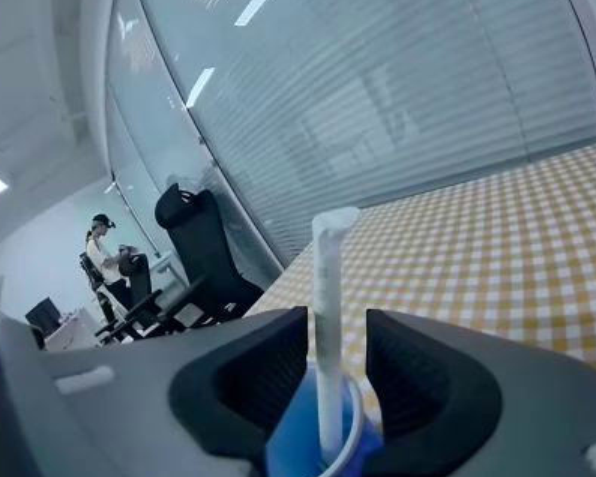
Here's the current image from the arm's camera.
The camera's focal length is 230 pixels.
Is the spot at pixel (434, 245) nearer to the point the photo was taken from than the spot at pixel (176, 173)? Yes.
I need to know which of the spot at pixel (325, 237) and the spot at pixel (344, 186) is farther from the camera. The spot at pixel (344, 186) is the more distant one.
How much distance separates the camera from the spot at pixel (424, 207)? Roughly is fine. I'd say 345 mm.
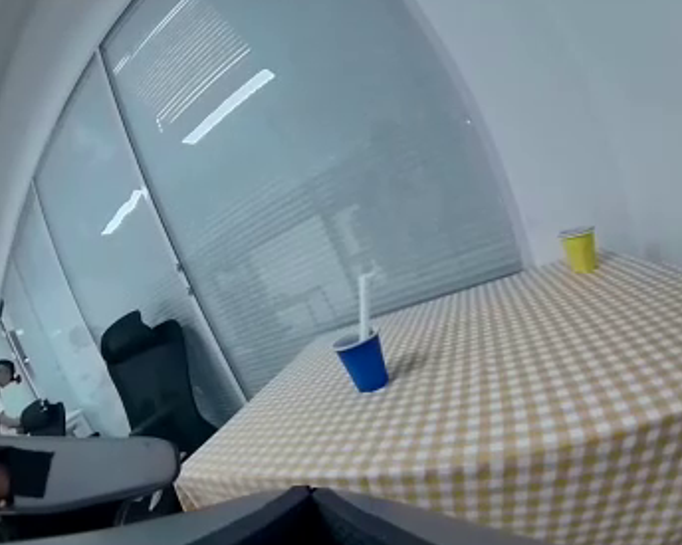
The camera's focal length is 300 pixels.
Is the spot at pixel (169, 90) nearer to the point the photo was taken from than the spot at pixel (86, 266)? Yes.
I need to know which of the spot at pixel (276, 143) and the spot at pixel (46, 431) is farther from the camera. The spot at pixel (46, 431) is the more distant one.
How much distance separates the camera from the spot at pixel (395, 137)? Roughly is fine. I'd say 790 mm.
